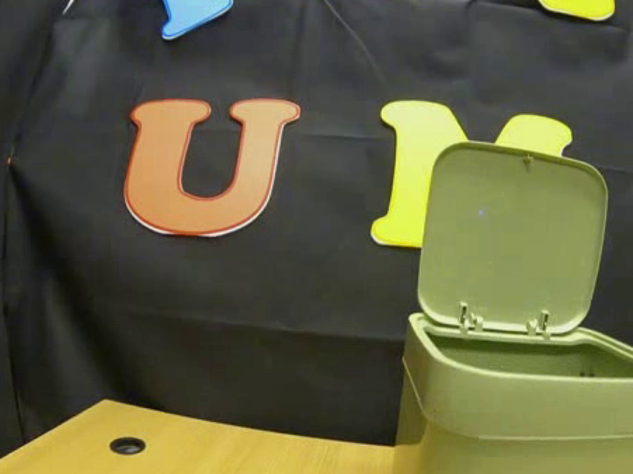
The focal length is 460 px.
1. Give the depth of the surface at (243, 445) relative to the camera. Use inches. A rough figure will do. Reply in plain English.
Along the camera's viewing axis, the surface at (243, 445) is 24 inches out.
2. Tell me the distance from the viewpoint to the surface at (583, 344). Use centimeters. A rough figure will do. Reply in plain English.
From the lens, the surface at (583, 344) is about 37 centimeters away.
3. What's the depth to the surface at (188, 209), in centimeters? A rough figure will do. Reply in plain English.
From where the picture was taken, the surface at (188, 209) is about 74 centimeters away.
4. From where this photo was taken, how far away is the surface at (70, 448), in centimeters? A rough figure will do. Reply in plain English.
Relative to the camera, the surface at (70, 448) sits at a depth of 51 centimeters.
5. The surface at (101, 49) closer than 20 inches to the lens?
No
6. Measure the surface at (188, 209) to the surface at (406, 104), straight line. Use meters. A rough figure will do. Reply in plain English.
The distance of the surface at (188, 209) from the surface at (406, 104) is about 0.42 meters.
